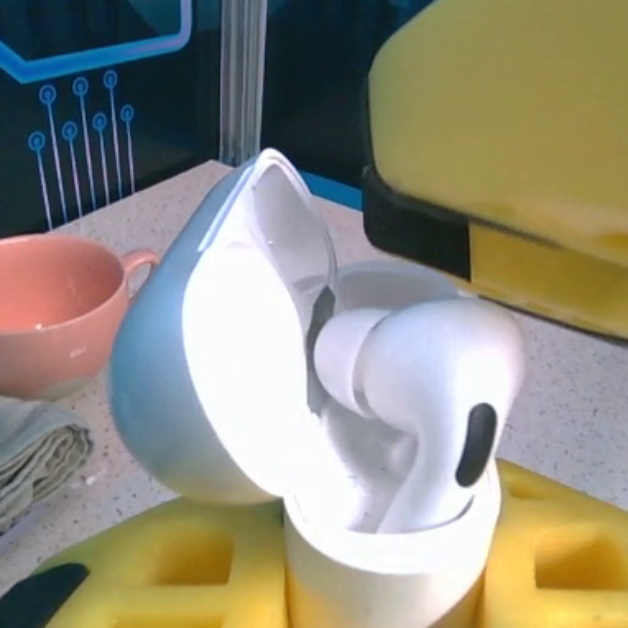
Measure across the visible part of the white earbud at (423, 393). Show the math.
Real span ~ 2.1 cm
Edge pixels: (413, 306), (438, 525)
Span in pixels = sqrt((438 - 413)**2 + (525 - 306)**2) = 220 px
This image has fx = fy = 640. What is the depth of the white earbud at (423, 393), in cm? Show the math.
Distance = focal length * real span / span in pixels = 640 * 2.1 / 220 = 6.1 cm
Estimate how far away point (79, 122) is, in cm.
61.4
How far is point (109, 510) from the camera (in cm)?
36.3
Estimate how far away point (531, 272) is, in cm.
11.2
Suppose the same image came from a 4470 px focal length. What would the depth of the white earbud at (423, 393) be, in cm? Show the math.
Distance = focal length * real span / span in pixels = 4470 * 2.1 / 220 = 42.7 cm
